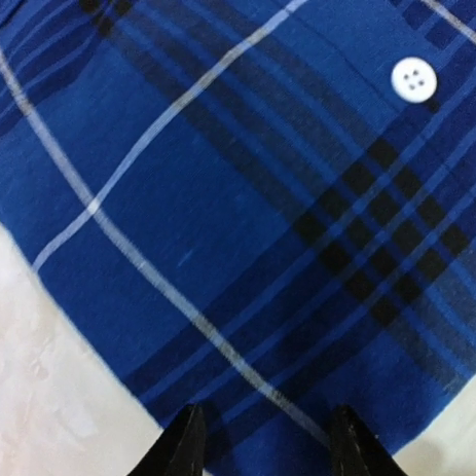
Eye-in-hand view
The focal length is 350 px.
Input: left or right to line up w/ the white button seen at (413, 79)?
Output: right
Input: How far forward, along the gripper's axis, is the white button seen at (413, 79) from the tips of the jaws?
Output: about 2.8 cm
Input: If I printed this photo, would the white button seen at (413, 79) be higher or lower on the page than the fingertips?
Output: higher
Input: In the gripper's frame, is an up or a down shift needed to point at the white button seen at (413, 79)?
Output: up
